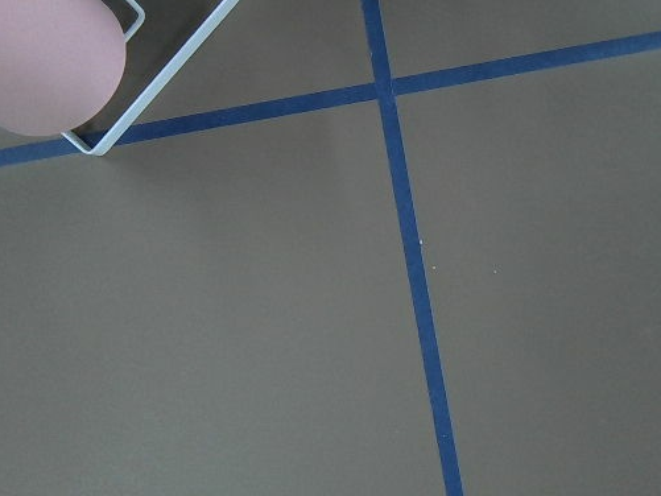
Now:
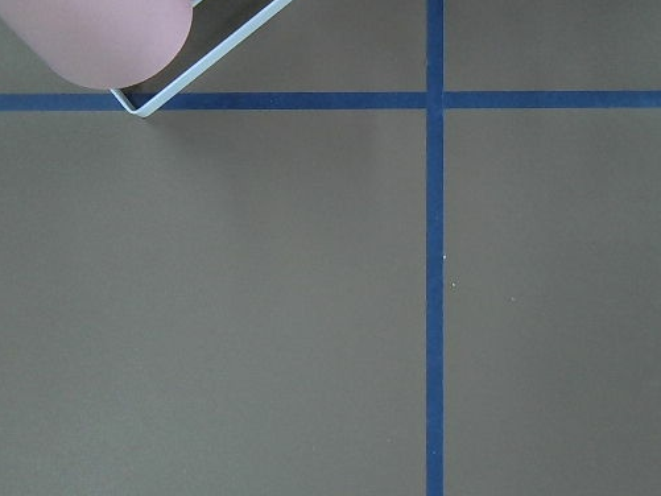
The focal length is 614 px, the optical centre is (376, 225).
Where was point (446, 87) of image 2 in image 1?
[394, 74]
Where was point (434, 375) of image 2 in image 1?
[431, 360]
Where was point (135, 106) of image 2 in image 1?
[90, 146]
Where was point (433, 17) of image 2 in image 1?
[368, 7]
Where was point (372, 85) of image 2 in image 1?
[320, 84]
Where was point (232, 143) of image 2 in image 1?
[192, 166]
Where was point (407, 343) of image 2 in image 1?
[399, 334]
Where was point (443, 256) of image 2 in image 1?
[420, 242]
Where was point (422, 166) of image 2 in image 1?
[384, 157]
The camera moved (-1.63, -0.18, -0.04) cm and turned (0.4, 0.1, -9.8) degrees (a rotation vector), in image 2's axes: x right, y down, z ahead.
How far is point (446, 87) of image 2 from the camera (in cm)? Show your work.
Match in image 1: (394, 74)
Lens distortion: small
With the camera's turn undone = (394, 74) rotated by (-0.4, -0.1, 9.8) degrees = (418, 84)
Parallax in x = 418 - 446 = -28 px
Pixels from centre = 418 - 376 = 42 px
Depth = (focal length · move right - pixels from centre · move ahead) / parallax = (614 · (-1.63) - 42 · (-0.04)) / (-28) = (-1000.82 - (-1.68)) / (-28) = -999.14 / (-28) = 35.7 cm
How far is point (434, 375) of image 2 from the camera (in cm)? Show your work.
Match in image 1: (431, 360)
Lens distortion: small
With the camera's turn undone = (431, 360) rotated by (-0.4, -0.1, 9.8) degrees = (406, 372)
Parallax in x = 406 - 434 = -28 px
Pixels from centre = 406 - 376 = 30 px
Depth = (focal length · move right - pixels from centre · move ahead) / parallax = (614 · (-1.63) - 30 · (-0.04)) / (-28) = (-1000.82 - (-1.2)) / (-28) = -999.62 / (-28) = 35.7 cm
